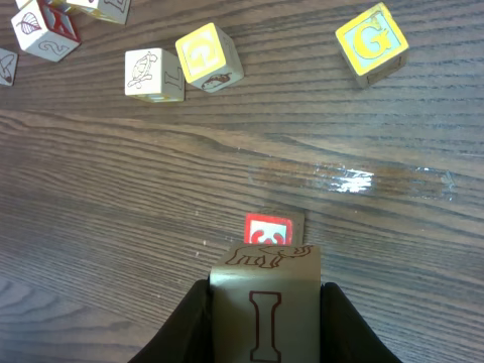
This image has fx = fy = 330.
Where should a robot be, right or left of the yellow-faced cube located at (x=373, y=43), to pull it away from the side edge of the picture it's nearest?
left
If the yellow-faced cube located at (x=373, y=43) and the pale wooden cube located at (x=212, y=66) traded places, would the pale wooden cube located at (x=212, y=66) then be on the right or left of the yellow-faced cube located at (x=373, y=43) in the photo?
right
